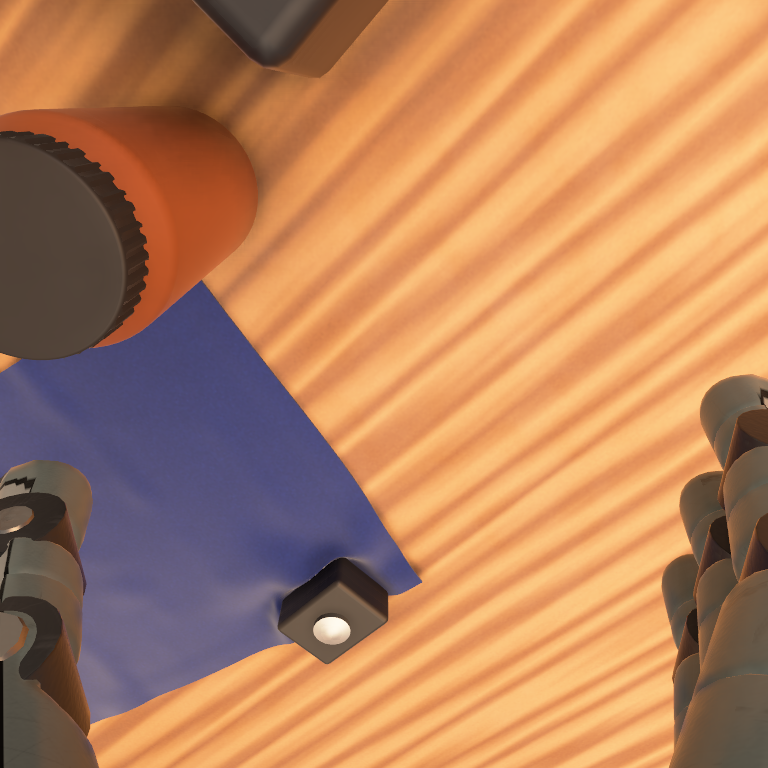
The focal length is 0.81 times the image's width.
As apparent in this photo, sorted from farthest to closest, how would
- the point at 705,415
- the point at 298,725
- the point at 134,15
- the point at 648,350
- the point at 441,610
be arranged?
the point at 298,725 → the point at 441,610 → the point at 648,350 → the point at 134,15 → the point at 705,415

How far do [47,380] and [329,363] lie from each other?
141 mm

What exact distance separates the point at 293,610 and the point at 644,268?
0.25m

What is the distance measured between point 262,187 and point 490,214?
9.9cm

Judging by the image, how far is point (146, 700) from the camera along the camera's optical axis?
40.4 cm

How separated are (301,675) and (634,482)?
23.4 centimetres

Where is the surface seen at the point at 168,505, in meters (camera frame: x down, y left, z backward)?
(0.066, 0.117, -0.342)

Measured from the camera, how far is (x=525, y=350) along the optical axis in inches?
11.73

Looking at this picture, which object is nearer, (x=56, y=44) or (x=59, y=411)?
(x=56, y=44)

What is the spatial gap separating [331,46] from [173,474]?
22.5 centimetres

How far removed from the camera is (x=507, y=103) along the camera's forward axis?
0.25m

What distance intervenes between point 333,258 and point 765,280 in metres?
0.19

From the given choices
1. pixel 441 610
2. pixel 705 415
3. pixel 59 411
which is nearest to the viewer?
pixel 705 415

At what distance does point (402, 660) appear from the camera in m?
0.38

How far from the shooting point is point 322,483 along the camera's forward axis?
0.33m

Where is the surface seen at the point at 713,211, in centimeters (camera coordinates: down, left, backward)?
(-7.4, -14.1, -26.8)

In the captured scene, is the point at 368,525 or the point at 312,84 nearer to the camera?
the point at 312,84

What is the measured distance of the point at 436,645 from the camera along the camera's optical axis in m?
0.38

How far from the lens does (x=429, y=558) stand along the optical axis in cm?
35.1

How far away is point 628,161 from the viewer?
0.26 meters

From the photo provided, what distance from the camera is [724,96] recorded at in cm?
25.0

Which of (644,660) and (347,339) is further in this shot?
(644,660)

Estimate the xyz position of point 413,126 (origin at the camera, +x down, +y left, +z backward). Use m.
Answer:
(-0.106, -0.012, -0.259)
